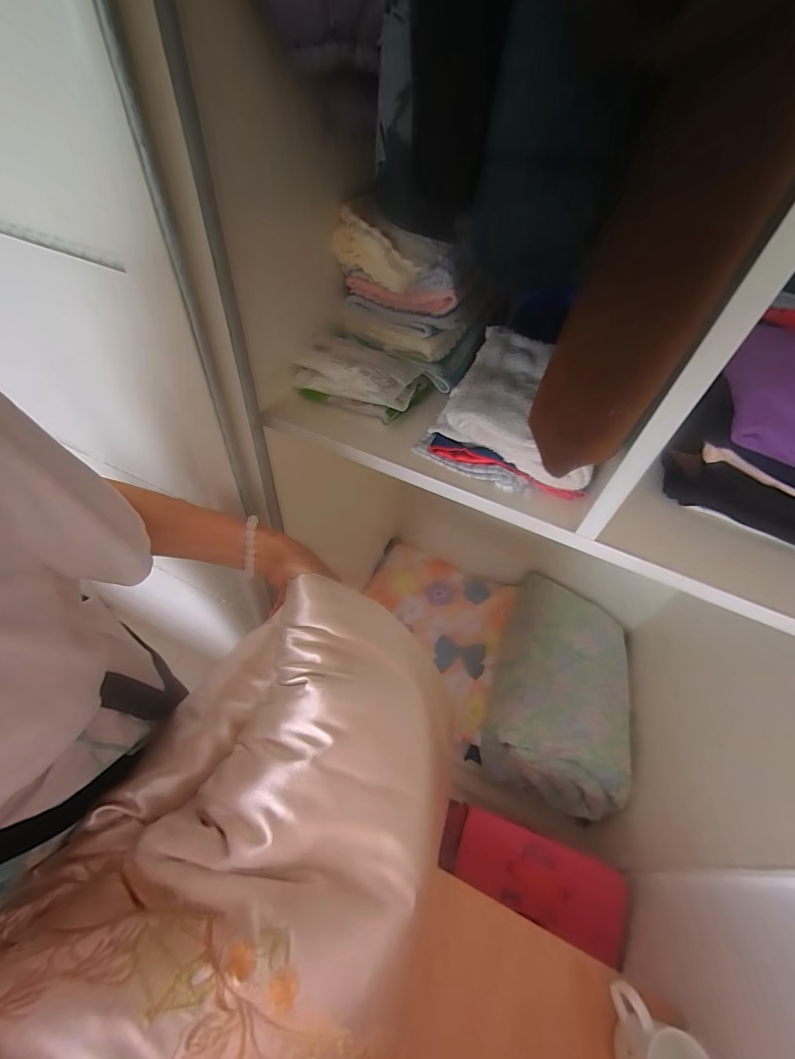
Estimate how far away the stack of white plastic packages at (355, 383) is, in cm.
51.0
